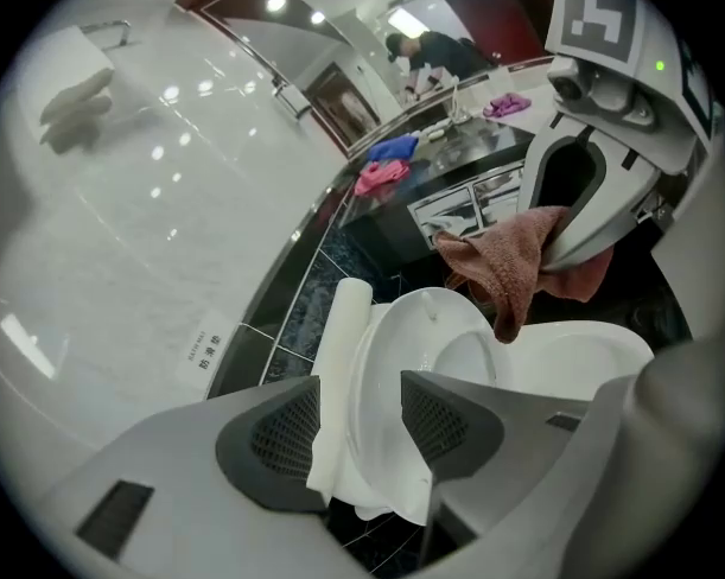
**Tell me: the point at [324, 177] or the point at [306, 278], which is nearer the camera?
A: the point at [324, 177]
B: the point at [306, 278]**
B

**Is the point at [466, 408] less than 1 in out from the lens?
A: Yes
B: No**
B

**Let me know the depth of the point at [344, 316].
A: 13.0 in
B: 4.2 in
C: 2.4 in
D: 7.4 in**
A

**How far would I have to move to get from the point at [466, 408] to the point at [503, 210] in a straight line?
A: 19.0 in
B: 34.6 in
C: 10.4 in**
A

